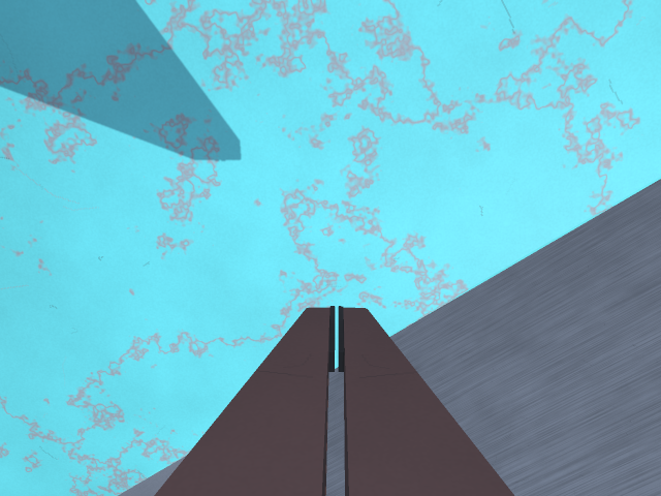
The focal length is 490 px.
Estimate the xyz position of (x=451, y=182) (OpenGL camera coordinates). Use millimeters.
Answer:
(40, 22, -164)

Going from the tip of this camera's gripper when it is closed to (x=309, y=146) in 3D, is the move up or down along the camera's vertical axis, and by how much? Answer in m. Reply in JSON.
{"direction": "up", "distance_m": 0.049}

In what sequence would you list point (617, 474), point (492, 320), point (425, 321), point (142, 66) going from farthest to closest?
point (425, 321)
point (492, 320)
point (617, 474)
point (142, 66)

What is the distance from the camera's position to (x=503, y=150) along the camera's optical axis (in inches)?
6.29

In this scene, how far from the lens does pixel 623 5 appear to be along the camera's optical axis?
0.144 metres

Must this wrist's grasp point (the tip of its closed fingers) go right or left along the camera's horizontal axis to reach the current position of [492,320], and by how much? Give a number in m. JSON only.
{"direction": "right", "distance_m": 0.196}

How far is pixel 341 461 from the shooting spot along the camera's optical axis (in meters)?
0.567

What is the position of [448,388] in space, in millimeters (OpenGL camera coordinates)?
(133, -157, -557)

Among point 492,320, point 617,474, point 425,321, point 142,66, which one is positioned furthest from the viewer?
point 425,321

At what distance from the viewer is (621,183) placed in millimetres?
164

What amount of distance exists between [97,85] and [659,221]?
609 millimetres

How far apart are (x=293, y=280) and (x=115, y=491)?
131 mm

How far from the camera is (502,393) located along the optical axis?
503 millimetres

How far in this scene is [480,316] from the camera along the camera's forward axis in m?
0.624

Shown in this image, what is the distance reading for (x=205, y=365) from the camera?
0.628 feet

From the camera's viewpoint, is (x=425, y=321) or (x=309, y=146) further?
(x=425, y=321)

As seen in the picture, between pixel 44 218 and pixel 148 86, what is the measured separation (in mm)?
60

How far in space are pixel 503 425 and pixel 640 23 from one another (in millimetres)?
408

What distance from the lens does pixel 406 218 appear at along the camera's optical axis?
16.9 cm

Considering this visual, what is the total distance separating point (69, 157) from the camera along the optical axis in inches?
6.33

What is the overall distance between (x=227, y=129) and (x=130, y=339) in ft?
0.292

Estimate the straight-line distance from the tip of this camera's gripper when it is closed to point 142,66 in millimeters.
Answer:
97

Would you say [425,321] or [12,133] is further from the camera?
[425,321]

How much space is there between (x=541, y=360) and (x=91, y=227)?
1.529 ft

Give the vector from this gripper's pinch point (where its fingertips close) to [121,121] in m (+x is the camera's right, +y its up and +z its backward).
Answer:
(-0.068, 0.057, -0.034)

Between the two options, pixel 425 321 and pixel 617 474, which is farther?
pixel 425 321

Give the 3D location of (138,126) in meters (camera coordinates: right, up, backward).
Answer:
(-0.061, 0.039, -0.157)
